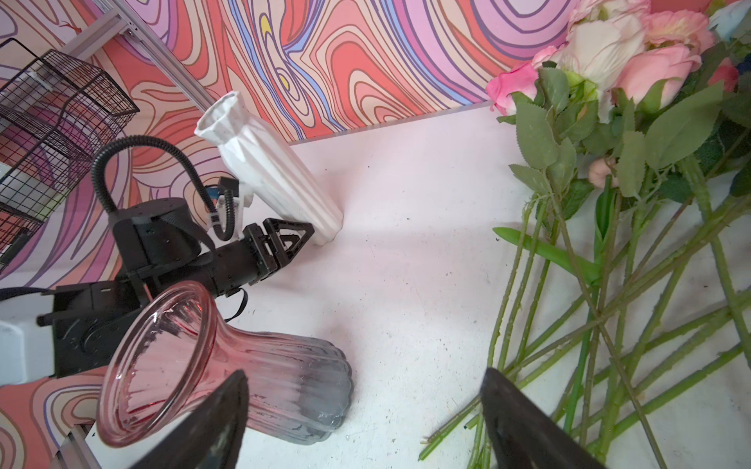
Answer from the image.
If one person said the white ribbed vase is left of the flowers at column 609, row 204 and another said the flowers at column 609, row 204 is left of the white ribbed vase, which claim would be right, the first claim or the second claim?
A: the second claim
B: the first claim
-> B
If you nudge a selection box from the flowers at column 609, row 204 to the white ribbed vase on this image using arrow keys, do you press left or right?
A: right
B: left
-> B
